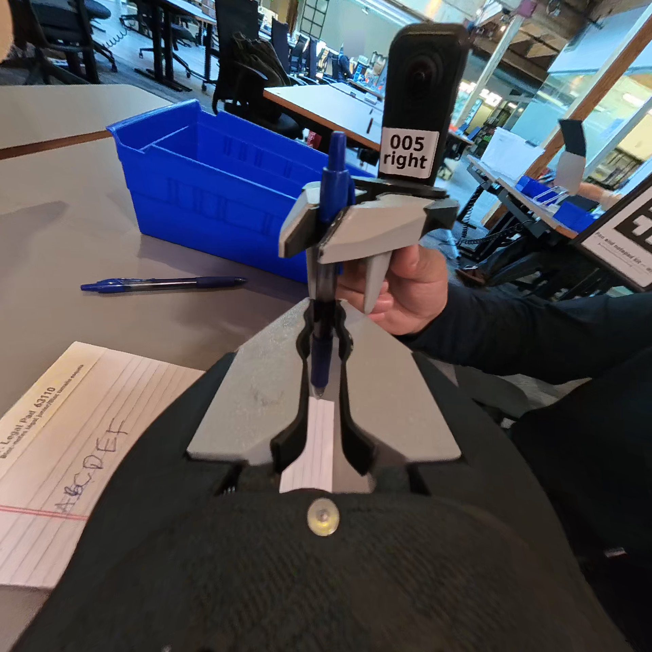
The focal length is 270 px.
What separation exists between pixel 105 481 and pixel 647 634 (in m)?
0.423

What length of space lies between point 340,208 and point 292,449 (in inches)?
3.38

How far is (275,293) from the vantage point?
1.053ft

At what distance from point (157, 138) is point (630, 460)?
1.965 ft

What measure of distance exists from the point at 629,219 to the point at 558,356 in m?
0.772

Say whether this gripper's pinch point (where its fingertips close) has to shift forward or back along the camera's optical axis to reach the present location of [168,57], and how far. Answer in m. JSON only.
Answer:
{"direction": "forward", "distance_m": 3.157}

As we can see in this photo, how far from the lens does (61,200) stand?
0.992 ft

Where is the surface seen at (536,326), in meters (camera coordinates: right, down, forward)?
(0.263, 0.000, 0.343)

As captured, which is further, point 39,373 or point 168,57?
point 168,57

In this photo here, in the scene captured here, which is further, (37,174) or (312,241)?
(37,174)

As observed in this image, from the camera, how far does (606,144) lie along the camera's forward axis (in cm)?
382.8

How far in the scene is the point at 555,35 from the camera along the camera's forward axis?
4916 millimetres

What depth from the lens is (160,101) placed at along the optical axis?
63.4cm

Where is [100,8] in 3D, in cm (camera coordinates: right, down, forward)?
(-214.8, -302.5, 260.4)

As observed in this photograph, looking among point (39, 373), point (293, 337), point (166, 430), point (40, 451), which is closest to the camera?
point (166, 430)

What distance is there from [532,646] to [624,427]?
37.8cm

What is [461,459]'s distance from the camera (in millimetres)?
64

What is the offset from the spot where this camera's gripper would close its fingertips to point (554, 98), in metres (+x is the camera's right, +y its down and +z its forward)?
(3.691, -3.671, 4.275)

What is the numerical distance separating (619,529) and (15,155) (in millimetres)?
757

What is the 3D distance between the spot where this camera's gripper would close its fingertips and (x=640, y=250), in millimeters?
1083

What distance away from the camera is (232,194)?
10.57 inches

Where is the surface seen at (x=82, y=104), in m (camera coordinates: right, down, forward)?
(-0.432, -0.392, 0.484)

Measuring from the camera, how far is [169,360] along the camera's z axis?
0.220 metres

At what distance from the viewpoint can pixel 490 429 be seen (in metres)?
0.070

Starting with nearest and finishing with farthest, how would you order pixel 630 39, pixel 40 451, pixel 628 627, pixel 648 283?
pixel 40 451
pixel 628 627
pixel 648 283
pixel 630 39

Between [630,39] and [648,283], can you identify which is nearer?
[648,283]

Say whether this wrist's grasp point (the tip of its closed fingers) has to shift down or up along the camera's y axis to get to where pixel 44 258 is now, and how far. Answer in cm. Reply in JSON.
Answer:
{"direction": "up", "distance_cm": 4.6}
